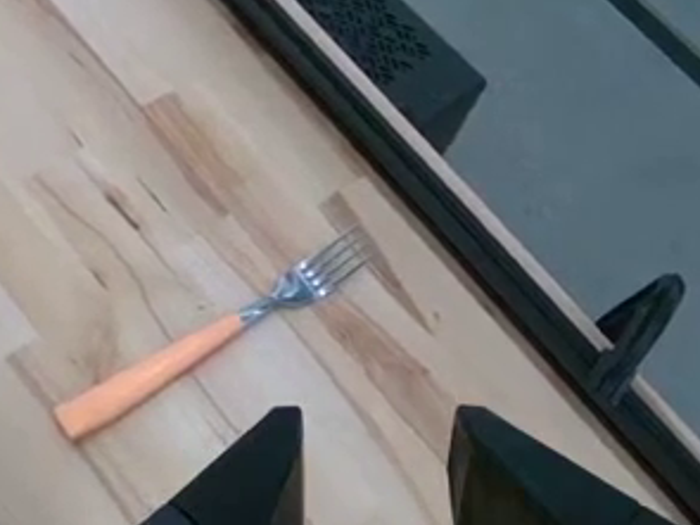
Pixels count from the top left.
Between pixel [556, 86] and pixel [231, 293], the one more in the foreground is pixel [231, 293].
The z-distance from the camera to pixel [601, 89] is 1.80 m.
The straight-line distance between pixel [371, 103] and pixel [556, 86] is 1.37 m.
